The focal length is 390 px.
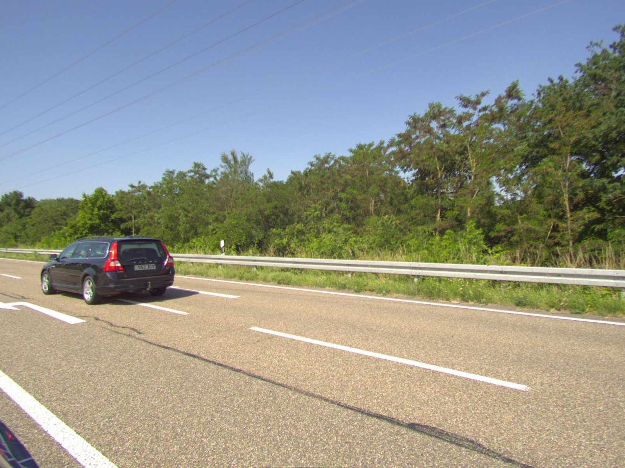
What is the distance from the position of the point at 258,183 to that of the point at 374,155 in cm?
1129

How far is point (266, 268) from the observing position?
1364 centimetres

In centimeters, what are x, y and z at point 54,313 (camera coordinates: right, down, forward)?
(-516, 154, 766)

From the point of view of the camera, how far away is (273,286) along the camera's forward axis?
1146 cm

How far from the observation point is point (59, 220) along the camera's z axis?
5065 centimetres

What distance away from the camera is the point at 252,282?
12.5m

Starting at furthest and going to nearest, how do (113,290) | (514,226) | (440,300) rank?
1. (514,226)
2. (440,300)
3. (113,290)

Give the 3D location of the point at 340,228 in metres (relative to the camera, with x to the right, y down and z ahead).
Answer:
(1.45, -0.27, 20.54)

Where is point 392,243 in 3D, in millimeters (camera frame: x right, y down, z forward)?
(3082, 371, 15134)

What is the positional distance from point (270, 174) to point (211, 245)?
7.17 m

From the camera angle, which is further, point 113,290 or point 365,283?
point 365,283

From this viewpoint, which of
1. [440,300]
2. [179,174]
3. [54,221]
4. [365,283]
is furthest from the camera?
[54,221]

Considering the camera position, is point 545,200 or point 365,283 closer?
point 365,283

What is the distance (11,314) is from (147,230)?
89.0ft

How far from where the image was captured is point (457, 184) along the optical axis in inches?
911

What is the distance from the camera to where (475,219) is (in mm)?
18328

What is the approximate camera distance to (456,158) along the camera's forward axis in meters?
22.4

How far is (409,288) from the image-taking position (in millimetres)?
9388

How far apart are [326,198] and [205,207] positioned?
10384mm

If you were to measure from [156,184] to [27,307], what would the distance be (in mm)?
28372

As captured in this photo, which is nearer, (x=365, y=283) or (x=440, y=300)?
(x=440, y=300)

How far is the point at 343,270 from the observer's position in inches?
431

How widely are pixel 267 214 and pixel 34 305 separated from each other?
15638 millimetres
